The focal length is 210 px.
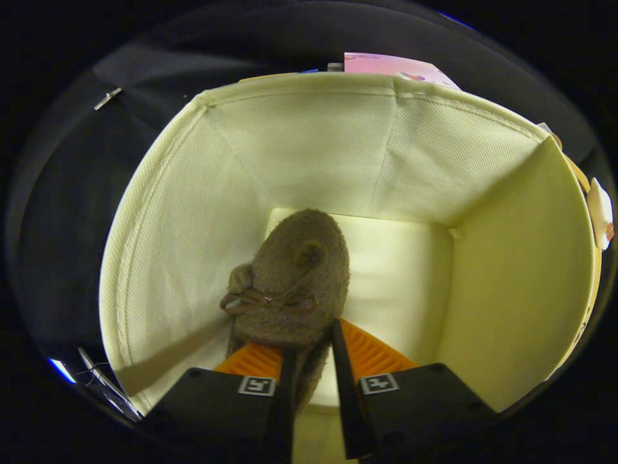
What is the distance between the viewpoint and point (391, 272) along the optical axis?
18.6 centimetres

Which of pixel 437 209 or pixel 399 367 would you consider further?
pixel 437 209

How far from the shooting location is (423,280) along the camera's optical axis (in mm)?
177

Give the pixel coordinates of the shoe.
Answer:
(290, 283)

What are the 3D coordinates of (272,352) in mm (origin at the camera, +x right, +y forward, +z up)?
(-19, 90, -70)

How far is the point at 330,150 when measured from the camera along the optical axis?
11.2cm

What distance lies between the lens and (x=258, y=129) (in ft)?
0.329

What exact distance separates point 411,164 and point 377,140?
0.093ft

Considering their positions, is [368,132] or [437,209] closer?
[368,132]

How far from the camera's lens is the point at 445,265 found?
0.174 m

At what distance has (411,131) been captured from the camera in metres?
0.083

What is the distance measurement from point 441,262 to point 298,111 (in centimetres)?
19.0

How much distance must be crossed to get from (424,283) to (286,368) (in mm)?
159

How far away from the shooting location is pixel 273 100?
79 mm

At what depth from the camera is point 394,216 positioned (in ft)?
0.603

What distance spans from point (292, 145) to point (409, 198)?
9.5 cm

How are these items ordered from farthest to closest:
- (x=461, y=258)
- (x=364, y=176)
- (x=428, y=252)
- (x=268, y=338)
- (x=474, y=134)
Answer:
(x=428, y=252), (x=461, y=258), (x=364, y=176), (x=268, y=338), (x=474, y=134)

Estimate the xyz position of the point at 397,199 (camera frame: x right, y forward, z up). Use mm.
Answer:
(68, 152, 29)
